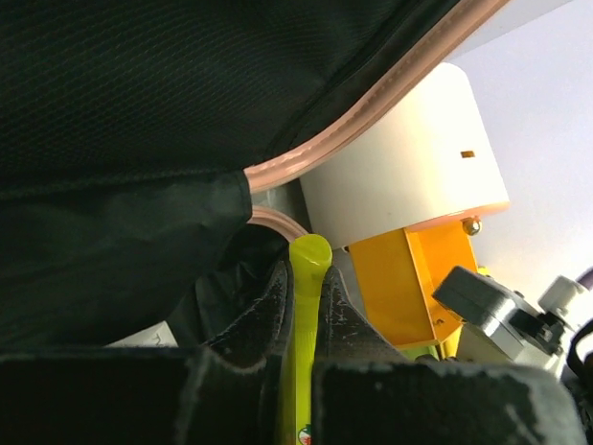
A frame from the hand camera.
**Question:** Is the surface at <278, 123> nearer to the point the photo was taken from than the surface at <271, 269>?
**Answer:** Yes.

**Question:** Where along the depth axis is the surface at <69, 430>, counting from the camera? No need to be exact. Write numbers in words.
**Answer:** Three centimetres.

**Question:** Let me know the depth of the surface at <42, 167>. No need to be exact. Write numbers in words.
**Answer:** Twenty-one centimetres.

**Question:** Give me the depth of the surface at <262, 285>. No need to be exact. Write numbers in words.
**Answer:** Forty-two centimetres.

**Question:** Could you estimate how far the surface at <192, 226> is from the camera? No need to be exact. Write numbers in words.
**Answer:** Twenty-nine centimetres.

